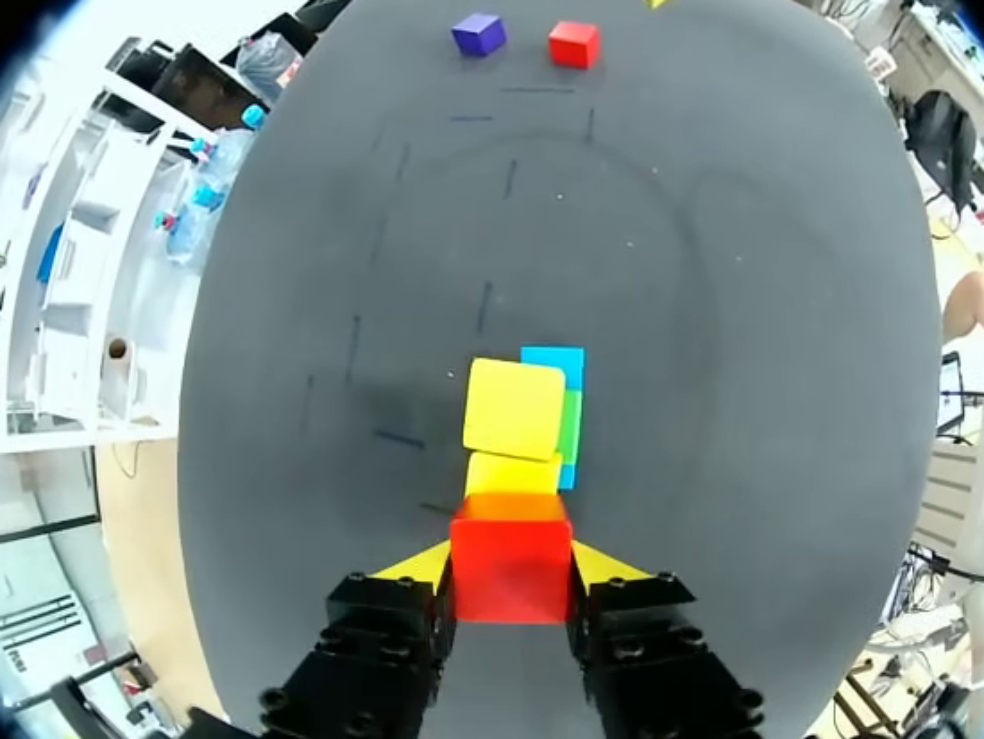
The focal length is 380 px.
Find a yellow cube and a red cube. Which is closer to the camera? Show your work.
Yellow cube: at (514, 408), depth ≈ 12.4 cm
Red cube: at (510, 537), depth ≈ 9.5 cm
Comparison: 9.5 < 12.4
Closer to the camera: red cube
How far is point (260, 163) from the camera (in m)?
0.255
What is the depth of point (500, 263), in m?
0.215
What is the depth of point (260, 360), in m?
0.246
